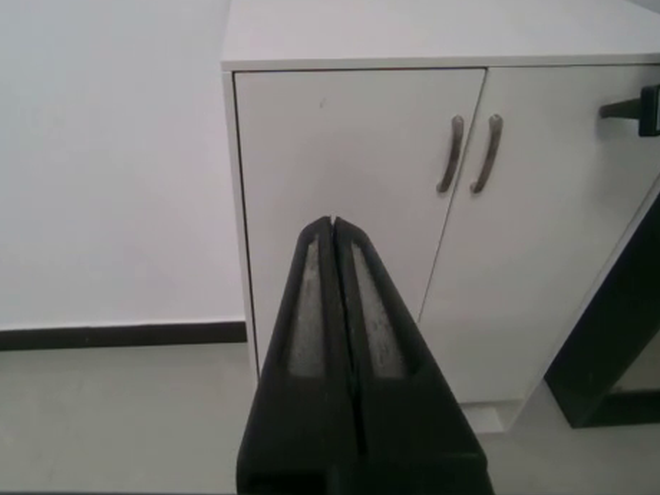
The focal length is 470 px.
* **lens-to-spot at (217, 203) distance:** 739 millimeters
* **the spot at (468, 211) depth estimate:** 499 millimeters
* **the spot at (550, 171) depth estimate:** 479 millimeters
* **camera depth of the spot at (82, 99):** 604 millimeters
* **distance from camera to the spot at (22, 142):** 630 millimeters
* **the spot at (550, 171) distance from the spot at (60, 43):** 580 millimeters
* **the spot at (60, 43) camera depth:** 556 millimeters
